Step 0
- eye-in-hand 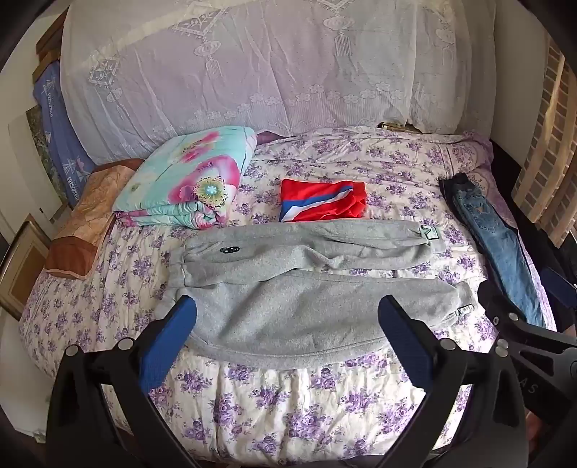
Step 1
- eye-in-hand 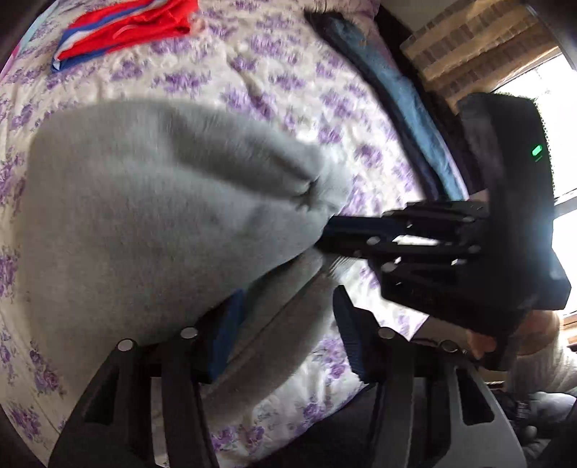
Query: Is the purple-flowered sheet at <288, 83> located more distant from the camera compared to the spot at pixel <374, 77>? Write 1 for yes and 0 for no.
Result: 0
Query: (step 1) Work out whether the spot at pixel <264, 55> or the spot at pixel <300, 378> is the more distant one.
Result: The spot at pixel <264, 55>
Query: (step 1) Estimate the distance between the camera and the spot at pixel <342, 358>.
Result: 19.4 centimetres
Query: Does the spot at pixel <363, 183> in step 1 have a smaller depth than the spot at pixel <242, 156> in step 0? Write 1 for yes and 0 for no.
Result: 1
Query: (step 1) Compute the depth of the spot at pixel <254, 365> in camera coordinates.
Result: 10.2 centimetres
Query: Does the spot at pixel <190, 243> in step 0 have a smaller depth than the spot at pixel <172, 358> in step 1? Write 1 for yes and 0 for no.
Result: 0
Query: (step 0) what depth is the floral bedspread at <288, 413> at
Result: 28.6 centimetres
